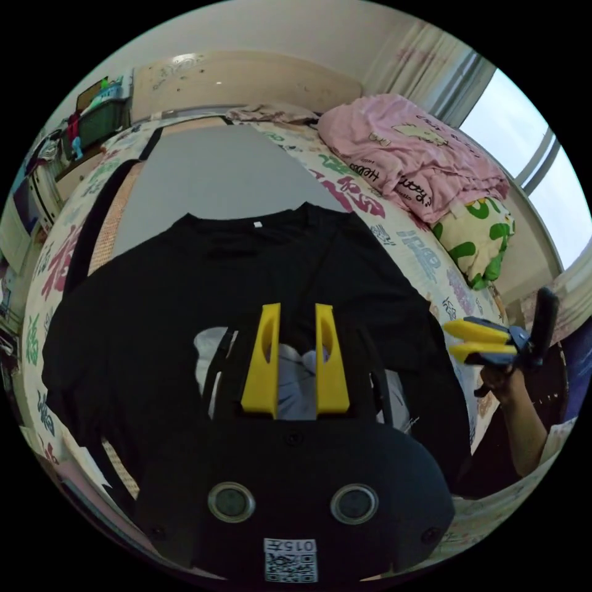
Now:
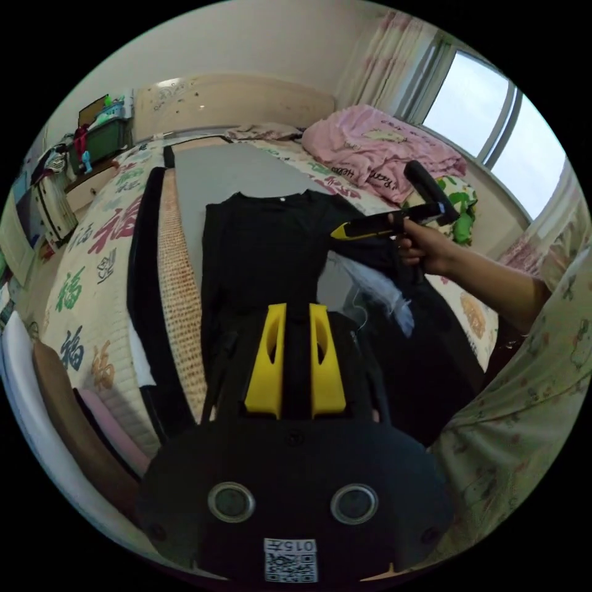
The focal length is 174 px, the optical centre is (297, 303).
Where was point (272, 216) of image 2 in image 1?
[228, 267]
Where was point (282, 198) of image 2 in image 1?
[259, 221]
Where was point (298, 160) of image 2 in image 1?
[308, 149]
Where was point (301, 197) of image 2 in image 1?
[292, 218]
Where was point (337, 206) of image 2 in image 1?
[348, 236]
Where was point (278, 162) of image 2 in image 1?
[279, 152]
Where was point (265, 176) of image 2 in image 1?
[249, 175]
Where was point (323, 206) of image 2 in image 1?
[324, 239]
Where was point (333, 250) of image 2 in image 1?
hidden
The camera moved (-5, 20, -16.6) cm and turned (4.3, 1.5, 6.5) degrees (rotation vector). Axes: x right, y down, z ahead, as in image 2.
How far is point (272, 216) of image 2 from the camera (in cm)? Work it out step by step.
In image 1: (228, 267)
Lens distortion: too large to triangulate
Depth ≈ 41.4 cm
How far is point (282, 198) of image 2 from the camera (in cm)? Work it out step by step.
In image 1: (259, 221)
Lens distortion: too large to triangulate
Depth ≈ 48.0 cm
